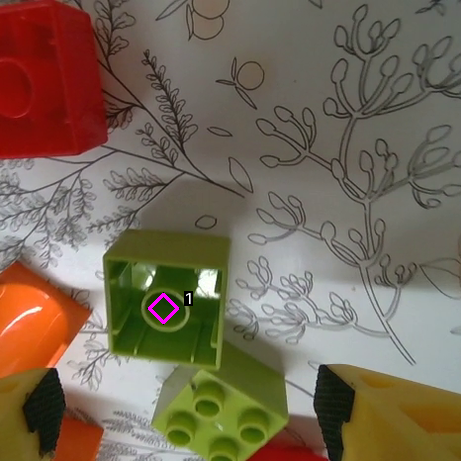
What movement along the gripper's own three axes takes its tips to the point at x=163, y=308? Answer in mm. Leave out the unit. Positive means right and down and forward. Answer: [-7, -9, 19]
